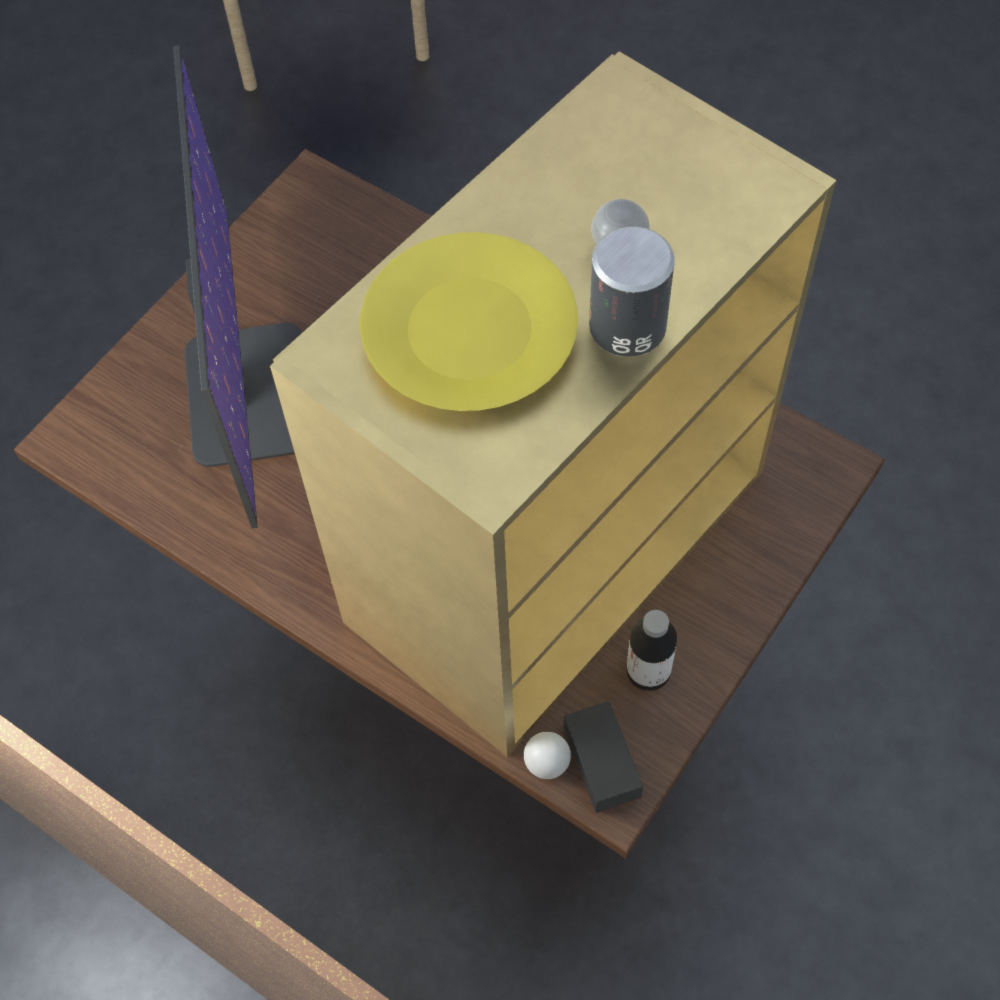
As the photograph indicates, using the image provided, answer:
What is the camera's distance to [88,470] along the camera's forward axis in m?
2.072

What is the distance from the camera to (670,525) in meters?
1.990

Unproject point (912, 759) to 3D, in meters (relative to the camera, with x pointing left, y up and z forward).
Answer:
(-0.682, -0.429, 2.485)

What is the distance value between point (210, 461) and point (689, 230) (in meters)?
0.842

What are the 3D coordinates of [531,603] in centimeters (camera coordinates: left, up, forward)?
(-3.6, -11.9, 172.8)

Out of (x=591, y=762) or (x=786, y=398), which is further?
(x=786, y=398)

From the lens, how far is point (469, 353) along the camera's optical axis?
1.428m

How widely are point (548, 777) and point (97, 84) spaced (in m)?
2.127

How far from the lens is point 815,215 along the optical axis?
1560 millimetres

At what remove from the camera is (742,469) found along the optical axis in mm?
2028

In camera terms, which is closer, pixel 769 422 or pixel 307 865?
pixel 769 422

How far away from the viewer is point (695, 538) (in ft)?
6.495

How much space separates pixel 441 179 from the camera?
10.214 feet

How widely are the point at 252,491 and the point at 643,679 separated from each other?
550 mm

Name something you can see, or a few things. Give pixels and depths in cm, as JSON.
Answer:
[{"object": "ball", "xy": [547, 755], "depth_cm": 179.9}, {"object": "can", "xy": [630, 291], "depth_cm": 133.2}]

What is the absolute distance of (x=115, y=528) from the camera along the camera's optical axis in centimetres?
273.5

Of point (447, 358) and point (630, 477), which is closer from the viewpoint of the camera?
point (447, 358)

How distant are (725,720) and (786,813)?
0.183 metres
